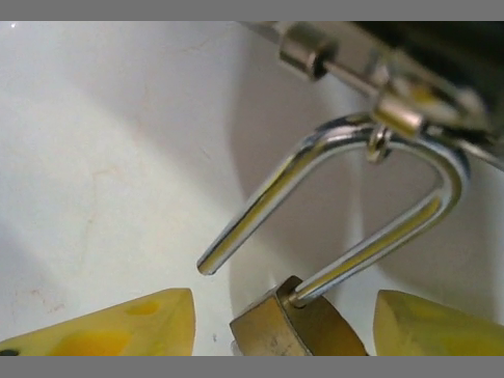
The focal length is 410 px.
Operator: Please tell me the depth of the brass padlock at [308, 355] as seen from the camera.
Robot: 8.4 centimetres from the camera.
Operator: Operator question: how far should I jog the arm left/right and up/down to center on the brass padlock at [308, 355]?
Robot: Jog 0.5 centimetres right and 0.1 centimetres down.
